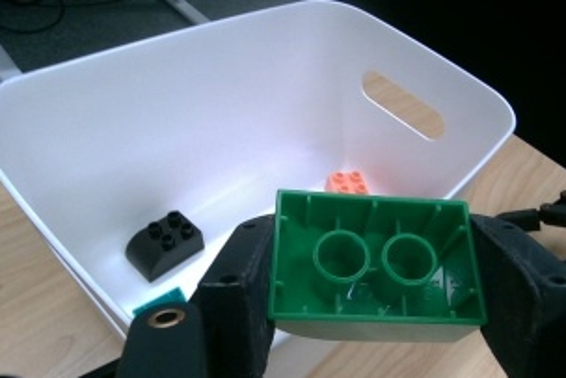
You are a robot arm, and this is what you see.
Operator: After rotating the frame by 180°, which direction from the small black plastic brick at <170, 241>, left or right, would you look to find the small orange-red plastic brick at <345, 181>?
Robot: left
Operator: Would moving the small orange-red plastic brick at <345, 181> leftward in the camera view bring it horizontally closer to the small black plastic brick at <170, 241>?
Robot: yes
